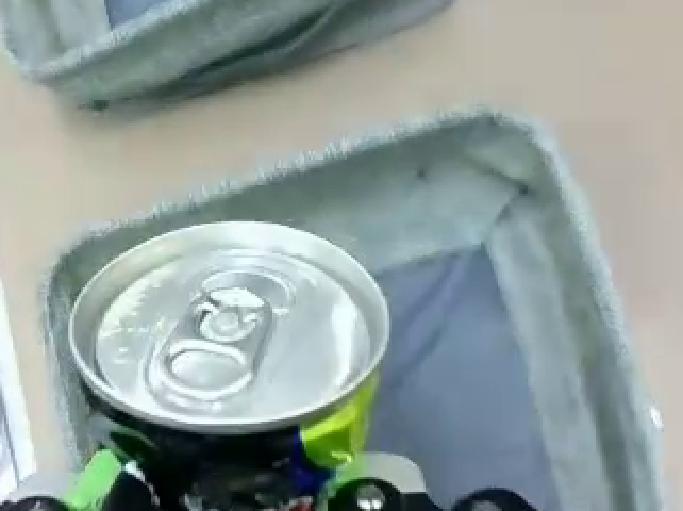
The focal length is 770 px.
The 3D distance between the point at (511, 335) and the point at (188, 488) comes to 25.5 centimetres.
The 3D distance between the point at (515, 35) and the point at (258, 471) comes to 32.4 centimetres.
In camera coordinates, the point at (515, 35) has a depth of 38.8 centimetres.
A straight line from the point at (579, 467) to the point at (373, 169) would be 16.8 centimetres long.
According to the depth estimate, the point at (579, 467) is 33.8 centimetres from the camera.
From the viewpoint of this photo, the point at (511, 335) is 35.5 centimetres away.
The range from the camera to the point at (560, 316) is 34.5 centimetres.
